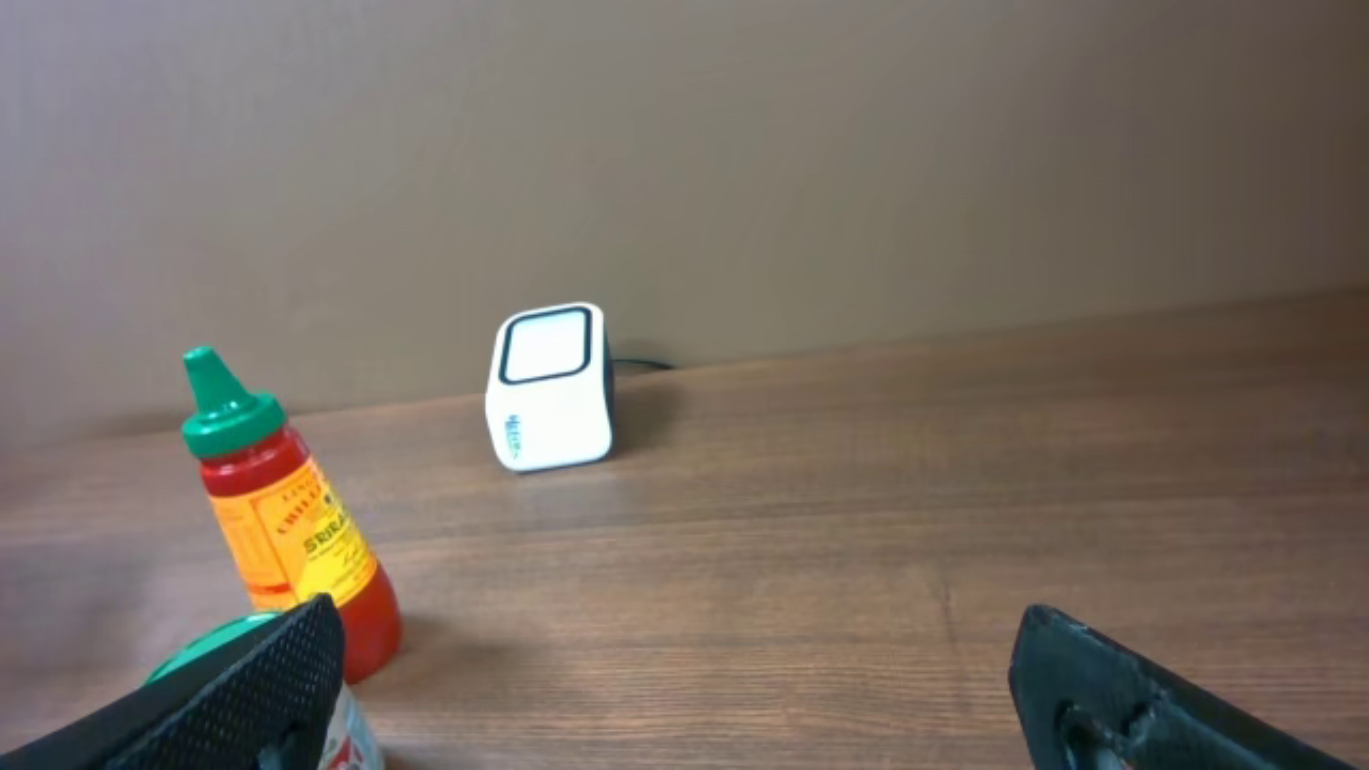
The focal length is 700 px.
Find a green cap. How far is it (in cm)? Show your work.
Location: (232, 422)
Edge pixels: (195, 348), (245, 448)
Size in pixels = √((245 − 195)² + (448 − 348)²) = 112 px
Actual size ≈ 4.7 cm
Depth = focal length × actual size / size in pixels = 700 × 4.7 / 112 = 29.4 cm
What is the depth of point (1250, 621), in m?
0.296
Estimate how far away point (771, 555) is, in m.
0.390
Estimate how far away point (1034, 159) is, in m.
0.536
